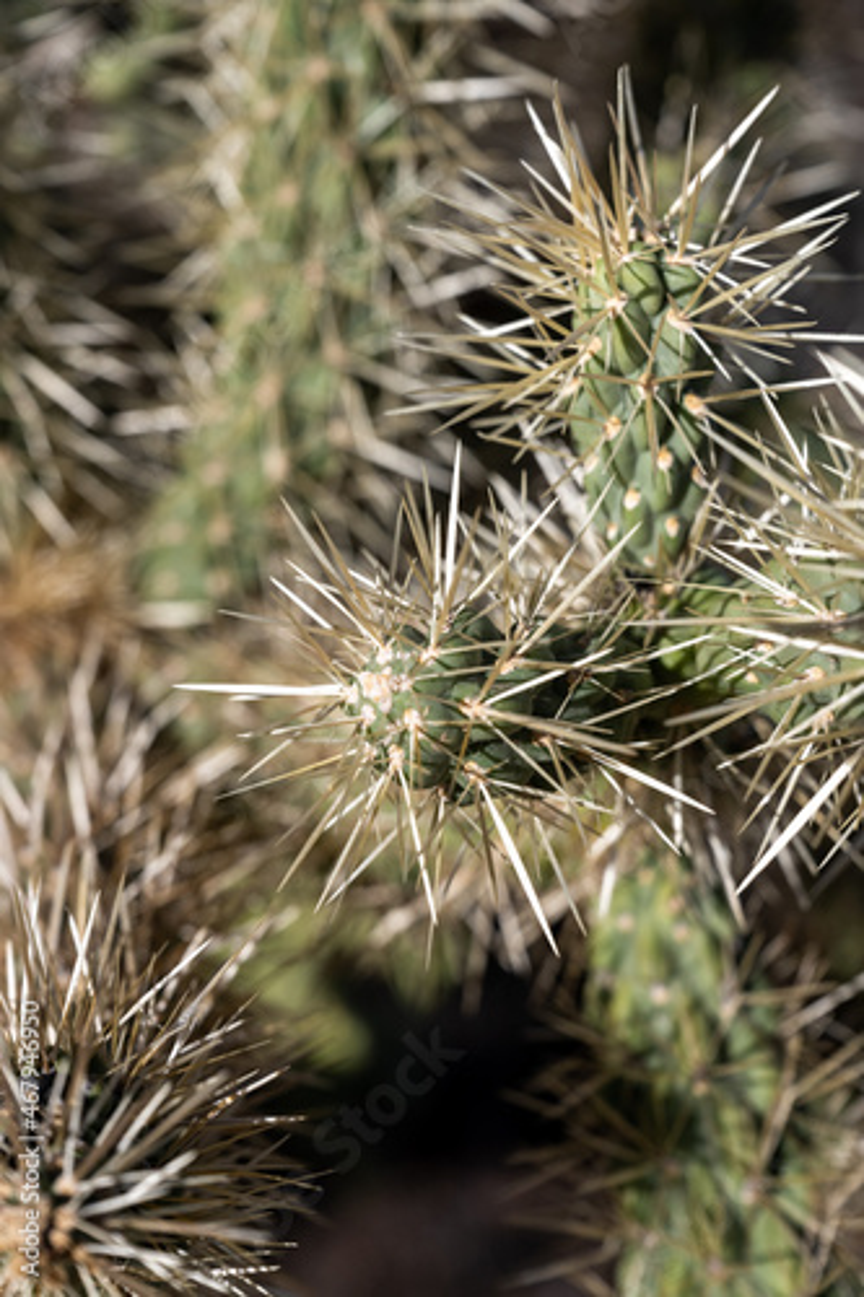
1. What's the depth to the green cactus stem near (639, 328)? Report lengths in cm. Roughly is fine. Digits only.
39
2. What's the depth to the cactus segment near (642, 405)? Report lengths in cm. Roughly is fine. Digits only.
39
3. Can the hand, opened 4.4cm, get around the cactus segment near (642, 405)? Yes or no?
yes
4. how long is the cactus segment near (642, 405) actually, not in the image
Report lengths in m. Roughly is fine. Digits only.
0.06
